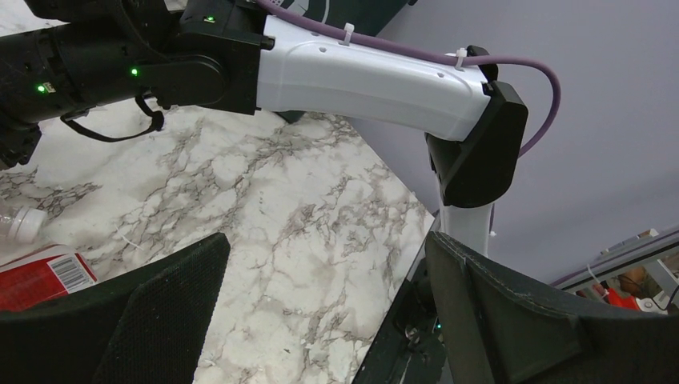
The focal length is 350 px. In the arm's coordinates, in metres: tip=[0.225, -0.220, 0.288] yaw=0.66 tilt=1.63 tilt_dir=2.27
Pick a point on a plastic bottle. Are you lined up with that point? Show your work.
Plastic bottle: pixel (22, 219)
Going straight down, the gripper lands: below the picture
Error right in the picture ≈ -0.151 m
Error up in the picture ≈ 0.096 m
Picture right, in the arm's axes = (cos(yaw), sin(yaw)) = (cos(0.66), sin(0.66)) = (0.790, 0.613)
Picture up, in the arm's axes = (-sin(yaw), cos(yaw)) = (-0.613, 0.790)
Move = error right × picture right + error up × picture up = -0.151 × (0.790, 0.613) + 0.096 × (-0.613, 0.790) = (-0.178, -0.017) m
Goal = tip + move = (0.225, -0.220) + (-0.178, -0.017) = (0.047, -0.237) m
Distance to move = √((-0.178)² + (-0.017)²) = 0.179 m
Lined up (within 0.02 m)? 0.179 ≥ 0.02, so no
